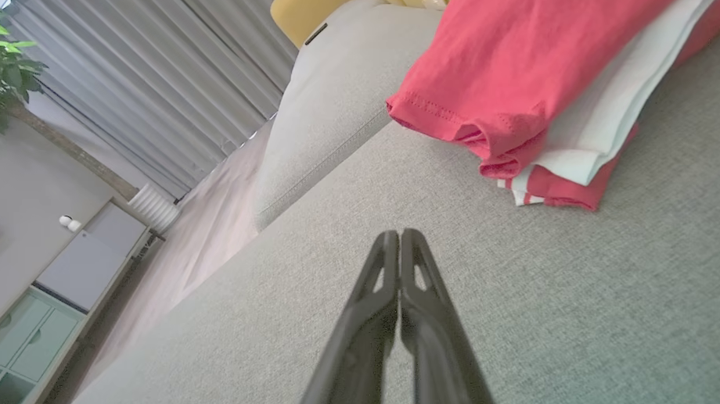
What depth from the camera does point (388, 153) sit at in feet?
1.193

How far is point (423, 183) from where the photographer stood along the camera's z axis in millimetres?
278

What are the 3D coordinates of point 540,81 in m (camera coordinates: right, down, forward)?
(0.086, -0.058, 0.178)

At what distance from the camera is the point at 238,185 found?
2783 mm

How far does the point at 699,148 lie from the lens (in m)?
0.155

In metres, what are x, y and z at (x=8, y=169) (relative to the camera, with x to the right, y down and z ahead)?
(-2.462, -0.229, 2.848)

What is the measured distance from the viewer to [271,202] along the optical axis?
704mm

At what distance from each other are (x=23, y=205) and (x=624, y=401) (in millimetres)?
3568

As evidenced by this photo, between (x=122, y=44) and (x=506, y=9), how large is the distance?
13.610 feet

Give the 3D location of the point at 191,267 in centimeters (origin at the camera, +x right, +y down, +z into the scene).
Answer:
(-89.0, 35.0, 211.8)

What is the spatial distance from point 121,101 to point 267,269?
4.117m

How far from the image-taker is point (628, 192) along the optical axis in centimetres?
16.4

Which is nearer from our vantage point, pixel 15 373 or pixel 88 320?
pixel 15 373

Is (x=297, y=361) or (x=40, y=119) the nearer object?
(x=297, y=361)

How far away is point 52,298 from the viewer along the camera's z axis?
2.202m

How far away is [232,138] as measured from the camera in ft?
13.128

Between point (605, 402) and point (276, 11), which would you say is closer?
point (605, 402)

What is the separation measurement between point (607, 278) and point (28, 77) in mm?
3900

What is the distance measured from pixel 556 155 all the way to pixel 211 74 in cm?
399.1

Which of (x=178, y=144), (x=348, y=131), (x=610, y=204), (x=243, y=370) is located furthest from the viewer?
(x=178, y=144)

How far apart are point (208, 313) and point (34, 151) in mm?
3620

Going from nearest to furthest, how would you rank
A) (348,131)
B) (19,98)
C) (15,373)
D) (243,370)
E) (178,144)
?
(243,370) < (348,131) < (15,373) < (19,98) < (178,144)

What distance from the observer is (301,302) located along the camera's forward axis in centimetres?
28.0
